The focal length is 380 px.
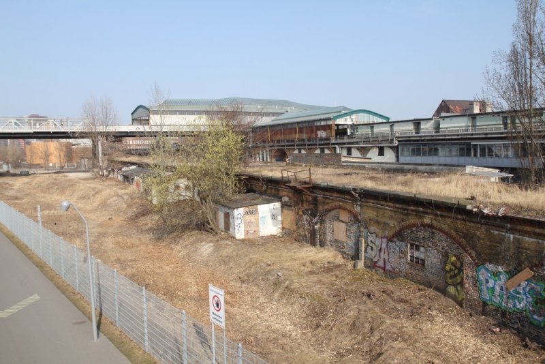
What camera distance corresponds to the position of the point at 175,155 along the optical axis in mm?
27453

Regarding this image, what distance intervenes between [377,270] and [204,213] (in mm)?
11396

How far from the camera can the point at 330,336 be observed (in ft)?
36.5

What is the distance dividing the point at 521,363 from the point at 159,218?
835 inches

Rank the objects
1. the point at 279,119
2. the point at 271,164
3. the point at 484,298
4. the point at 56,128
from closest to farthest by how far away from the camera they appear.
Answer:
the point at 484,298
the point at 271,164
the point at 56,128
the point at 279,119

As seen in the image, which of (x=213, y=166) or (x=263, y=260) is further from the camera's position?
(x=213, y=166)

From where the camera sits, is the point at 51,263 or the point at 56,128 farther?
the point at 56,128

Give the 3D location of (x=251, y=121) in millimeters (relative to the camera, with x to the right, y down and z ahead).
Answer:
(-2849, -8006, 50969)

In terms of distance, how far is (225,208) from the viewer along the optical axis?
22.6 m

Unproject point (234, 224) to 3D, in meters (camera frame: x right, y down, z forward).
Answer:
(-2.17, 2.40, 21.62)

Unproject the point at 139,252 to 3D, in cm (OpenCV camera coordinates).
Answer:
(-704, 373, 2030)

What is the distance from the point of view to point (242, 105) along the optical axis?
187 ft

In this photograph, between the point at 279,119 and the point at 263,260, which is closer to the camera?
the point at 263,260

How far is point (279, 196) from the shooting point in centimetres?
2281

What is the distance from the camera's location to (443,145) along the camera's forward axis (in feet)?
113

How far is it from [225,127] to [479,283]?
54.9ft

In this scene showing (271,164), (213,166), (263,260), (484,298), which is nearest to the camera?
(484,298)

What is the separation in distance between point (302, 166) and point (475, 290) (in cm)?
2129

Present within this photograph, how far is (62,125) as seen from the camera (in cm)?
5459

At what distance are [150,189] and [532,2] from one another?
72.9ft

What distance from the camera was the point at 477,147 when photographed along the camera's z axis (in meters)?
31.1

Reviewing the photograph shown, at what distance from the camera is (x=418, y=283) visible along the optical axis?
1382cm

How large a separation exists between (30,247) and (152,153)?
983 cm
